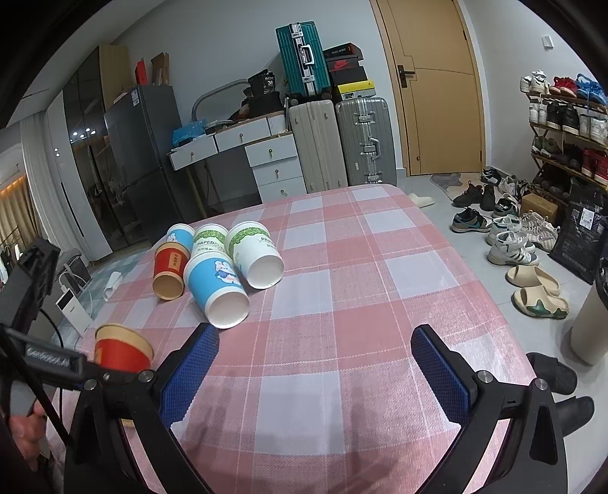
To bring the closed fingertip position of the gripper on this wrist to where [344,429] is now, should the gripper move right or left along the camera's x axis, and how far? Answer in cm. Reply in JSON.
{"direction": "right", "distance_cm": 2.2}

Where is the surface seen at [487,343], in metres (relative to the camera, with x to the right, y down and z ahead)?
(0.169, 0.080, 0.173)

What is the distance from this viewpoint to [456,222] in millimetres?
1160

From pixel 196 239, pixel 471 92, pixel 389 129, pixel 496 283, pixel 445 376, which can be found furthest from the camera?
pixel 471 92

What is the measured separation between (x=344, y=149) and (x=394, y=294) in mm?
1496

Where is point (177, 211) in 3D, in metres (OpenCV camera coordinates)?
(-1.189, -0.441, 1.749)

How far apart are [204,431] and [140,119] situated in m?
2.221

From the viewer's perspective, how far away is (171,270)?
32.3 centimetres

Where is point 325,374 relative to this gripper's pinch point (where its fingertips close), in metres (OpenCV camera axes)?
(0.009, 0.066, 0.067)

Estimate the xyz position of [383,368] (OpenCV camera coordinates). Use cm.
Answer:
(6.2, 9.5, 18.9)

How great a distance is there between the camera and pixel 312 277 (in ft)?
1.042

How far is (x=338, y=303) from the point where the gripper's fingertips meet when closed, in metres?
0.143

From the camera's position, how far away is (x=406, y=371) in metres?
0.180

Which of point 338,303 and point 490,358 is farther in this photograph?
point 338,303

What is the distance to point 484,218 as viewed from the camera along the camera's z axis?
110.1 cm

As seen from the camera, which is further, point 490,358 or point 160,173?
point 160,173

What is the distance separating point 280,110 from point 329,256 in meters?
1.542

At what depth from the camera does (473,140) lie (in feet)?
5.982

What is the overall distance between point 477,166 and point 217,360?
2.840 meters

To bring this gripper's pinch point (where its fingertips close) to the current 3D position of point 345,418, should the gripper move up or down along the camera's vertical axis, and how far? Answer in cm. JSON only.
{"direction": "down", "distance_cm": 9.0}

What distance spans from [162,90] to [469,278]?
101.77 inches

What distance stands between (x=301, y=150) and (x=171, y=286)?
1436mm

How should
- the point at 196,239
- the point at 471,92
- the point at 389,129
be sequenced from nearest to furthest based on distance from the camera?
1. the point at 196,239
2. the point at 389,129
3. the point at 471,92

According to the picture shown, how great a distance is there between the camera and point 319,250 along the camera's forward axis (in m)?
0.368

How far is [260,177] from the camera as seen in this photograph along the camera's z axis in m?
1.622

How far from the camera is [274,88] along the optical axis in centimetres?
133.0

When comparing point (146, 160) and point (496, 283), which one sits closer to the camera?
point (496, 283)
